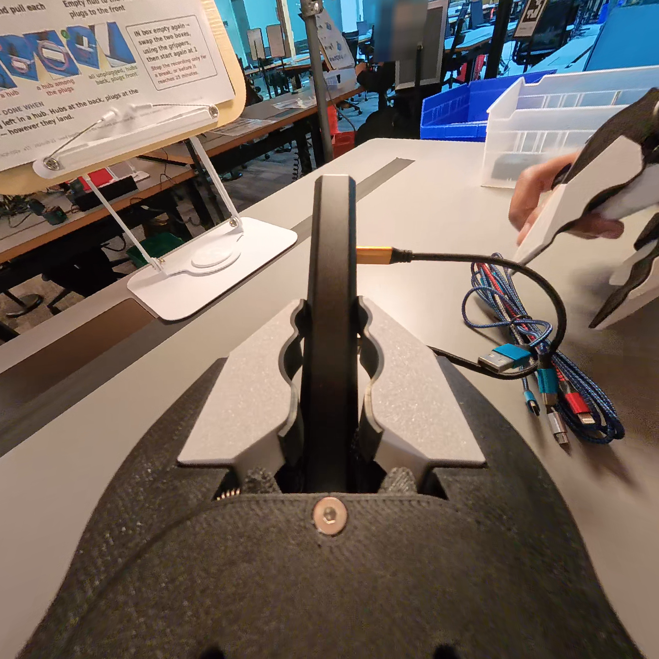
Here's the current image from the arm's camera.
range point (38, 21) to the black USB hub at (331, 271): 39 centimeters
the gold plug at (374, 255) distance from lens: 15 centimeters
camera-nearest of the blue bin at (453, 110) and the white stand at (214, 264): the white stand
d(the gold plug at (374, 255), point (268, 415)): 11 centimeters
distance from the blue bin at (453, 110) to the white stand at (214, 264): 82 centimeters
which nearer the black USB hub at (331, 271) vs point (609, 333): the black USB hub at (331, 271)
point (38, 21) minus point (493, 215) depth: -14 centimeters
